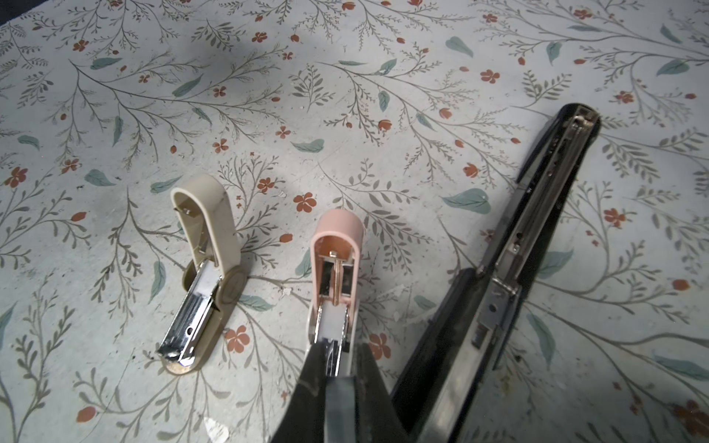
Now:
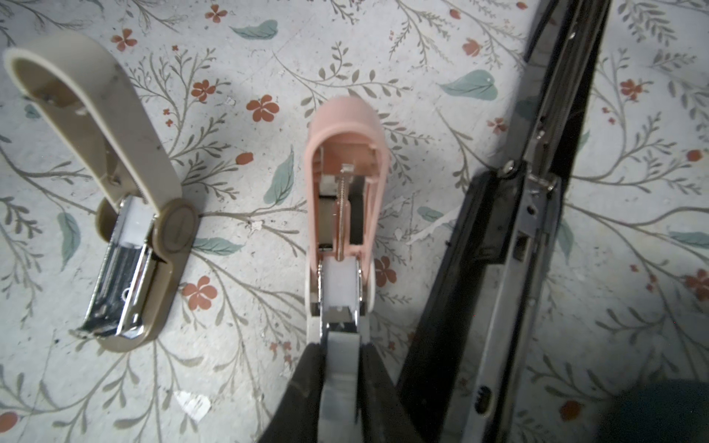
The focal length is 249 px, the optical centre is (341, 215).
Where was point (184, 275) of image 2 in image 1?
[228, 322]
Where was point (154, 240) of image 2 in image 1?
[217, 294]
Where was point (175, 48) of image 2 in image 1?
[252, 153]
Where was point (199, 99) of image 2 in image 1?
[262, 191]
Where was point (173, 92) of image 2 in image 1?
[245, 184]
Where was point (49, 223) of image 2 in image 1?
[148, 268]
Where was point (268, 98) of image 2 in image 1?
[310, 194]
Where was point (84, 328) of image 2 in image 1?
[158, 351]
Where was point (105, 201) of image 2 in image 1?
[192, 262]
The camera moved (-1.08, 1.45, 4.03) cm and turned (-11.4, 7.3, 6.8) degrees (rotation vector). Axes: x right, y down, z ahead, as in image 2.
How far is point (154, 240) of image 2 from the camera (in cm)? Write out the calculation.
In image 1: (217, 294)
Lens distortion: small
Corrected for the turn = (217, 294) rotated by (11.4, -7.3, -6.8) degrees = (190, 262)
Disparity in x = 190 - 154 = 36 px
Pixels from centre = 190 - 341 = -151 px
Depth = (focal length * move right - pixels from centre * move ahead) / disparity = (249 * (-1.08) - (-151) * 4.03) / 36 = (-268.92 - (-608.53)) / 36 = 339.61 / 36 = 9.4 cm
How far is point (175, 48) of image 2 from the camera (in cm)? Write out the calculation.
In image 1: (252, 153)
Lens distortion: small, but non-square pixels can throw off triangulation
Depth: about 14.7 cm
